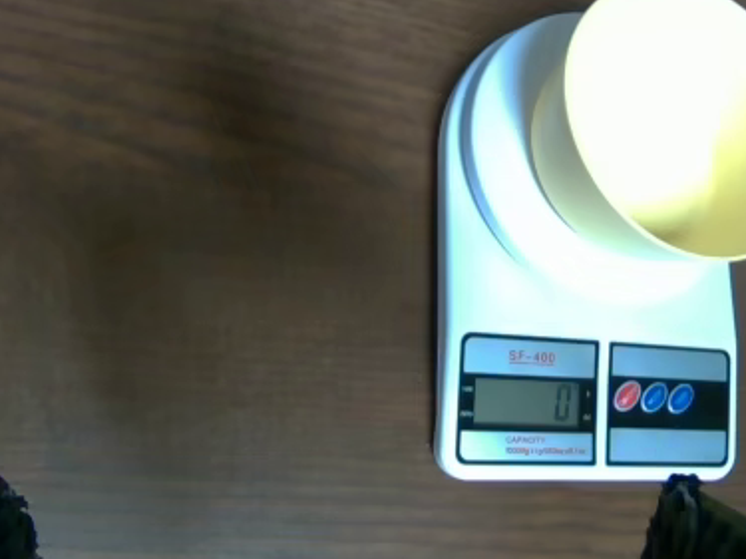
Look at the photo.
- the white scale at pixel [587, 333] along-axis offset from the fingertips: 0.184 m
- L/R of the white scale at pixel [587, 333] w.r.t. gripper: right
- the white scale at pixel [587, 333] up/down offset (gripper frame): down by 0.070 m
